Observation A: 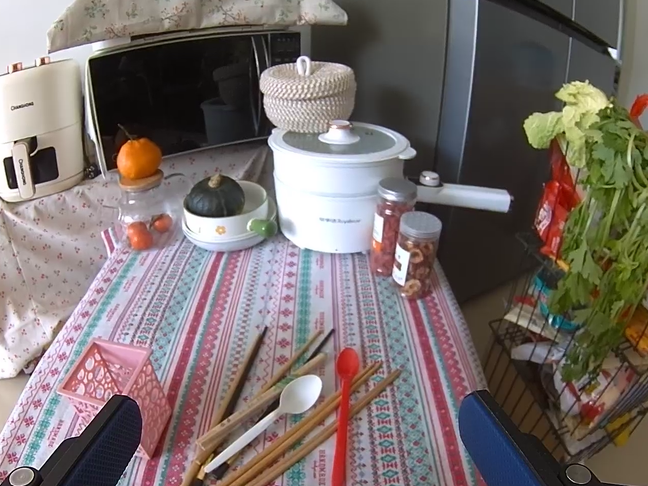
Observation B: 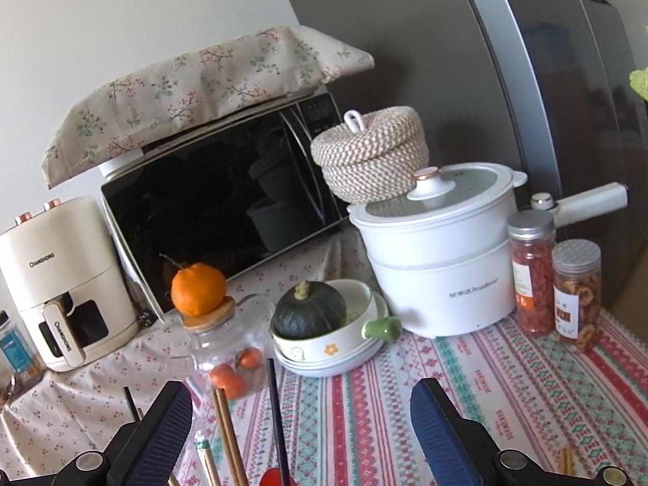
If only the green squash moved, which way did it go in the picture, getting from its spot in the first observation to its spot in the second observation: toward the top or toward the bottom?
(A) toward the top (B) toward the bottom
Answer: B
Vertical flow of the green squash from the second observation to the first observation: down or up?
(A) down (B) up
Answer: B
